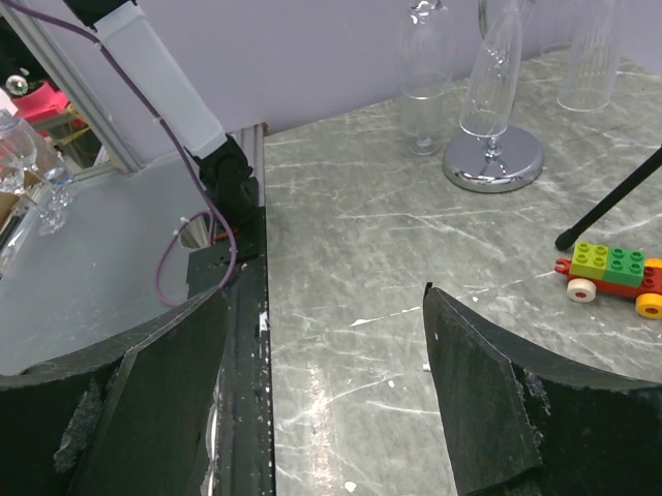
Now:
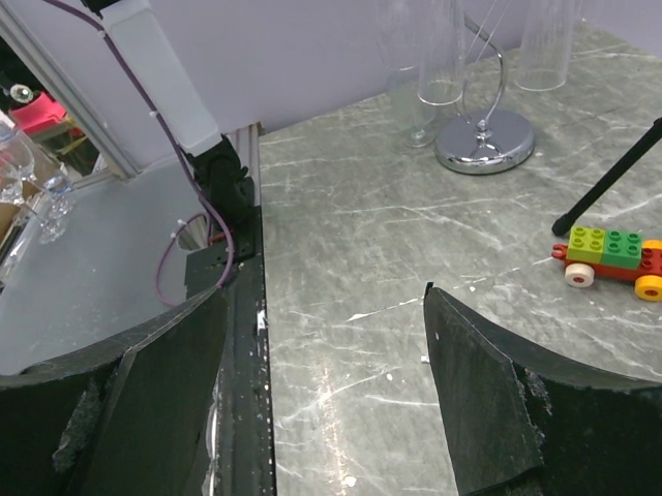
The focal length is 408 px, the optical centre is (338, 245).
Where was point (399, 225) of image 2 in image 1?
[404, 233]
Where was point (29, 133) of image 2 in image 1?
[30, 122]
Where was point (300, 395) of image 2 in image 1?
[301, 398]
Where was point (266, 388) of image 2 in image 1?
[267, 390]
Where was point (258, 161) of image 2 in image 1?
[262, 162]
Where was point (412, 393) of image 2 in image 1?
[413, 400]
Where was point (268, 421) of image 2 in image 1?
[268, 423]
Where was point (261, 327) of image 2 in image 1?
[263, 328]
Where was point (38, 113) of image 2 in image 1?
[40, 102]
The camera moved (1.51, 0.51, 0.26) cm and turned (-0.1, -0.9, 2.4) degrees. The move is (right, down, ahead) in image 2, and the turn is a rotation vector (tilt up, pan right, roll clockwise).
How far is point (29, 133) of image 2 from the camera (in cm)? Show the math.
In image 1: (30, 122)
Lens distortion: small
Corrected for the turn = (30, 122) rotated by (0.1, 0.9, -2.4) degrees = (35, 135)
Disparity in x = 35 − 29 = 6 px, too small to triangulate
Depth ≈ 114.0 cm
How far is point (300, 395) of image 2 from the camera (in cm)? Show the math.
In image 1: (301, 398)
Lens distortion: small
Corrected for the turn = (301, 398) rotated by (0.1, 0.9, -2.4) degrees = (314, 398)
Disparity in x = 314 − 300 = 14 px
Pixels from centre = 314 − 338 = -24 px
Depth = (focal length × move right − pixels from centre × move ahead) / disparity = (408 × 1.51 − (-24) × 0.26) / 14 = (616.08 − (-6.24)) / 14 = 622.32 / 14 = 44.5 cm
